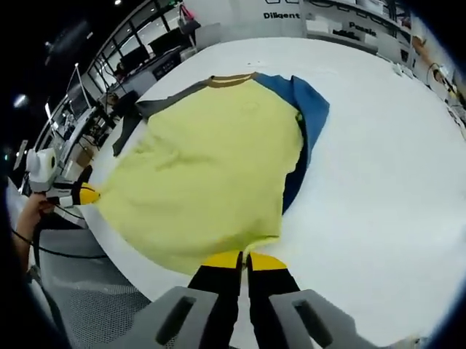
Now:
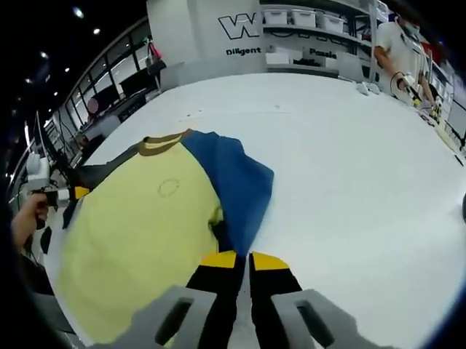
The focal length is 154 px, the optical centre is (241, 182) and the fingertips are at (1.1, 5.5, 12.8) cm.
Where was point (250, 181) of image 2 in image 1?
[318, 108]
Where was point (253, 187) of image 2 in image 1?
[320, 114]
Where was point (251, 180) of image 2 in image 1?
[318, 108]
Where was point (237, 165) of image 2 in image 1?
[308, 95]
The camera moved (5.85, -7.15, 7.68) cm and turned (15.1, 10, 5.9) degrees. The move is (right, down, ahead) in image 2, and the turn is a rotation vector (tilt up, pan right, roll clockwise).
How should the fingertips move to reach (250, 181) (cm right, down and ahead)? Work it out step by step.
In image 1: (318, 108)
Lens distortion: too large to triangulate
Depth ≈ 16.0 cm
Right of the camera = (x - centre x) * depth / focal length = (250 - 241) * 16.0 / 154 = 0.9 cm
Down from the camera = (y - centre y) * depth / focal length = (181 - 182) * 16.0 / 154 = -0.1 cm
Offset = (right, down, depth) - fingertips = (0.9, -0.1, 16.0) - (1.1, 5.5, 12.8) = (-0.2, -5.6, 3.2) cm
Would the fingertips close on that exact spot? no
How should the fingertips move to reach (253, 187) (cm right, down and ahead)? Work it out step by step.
In image 1: (320, 114)
Lens distortion: too large to triangulate
Depth ≈ 15.6 cm
Right of the camera = (x - centre x) * depth / focal length = (253 - 241) * 15.6 / 154 = 1.2 cm
Down from the camera = (y - centre y) * depth / focal length = (187 - 182) * 15.6 / 154 = 0.5 cm
Offset = (right, down, depth) - fingertips = (1.2, 0.5, 15.6) - (1.1, 5.5, 12.8) = (0.1, -5.0, 2.8) cm
Would the fingertips close on that exact spot? no
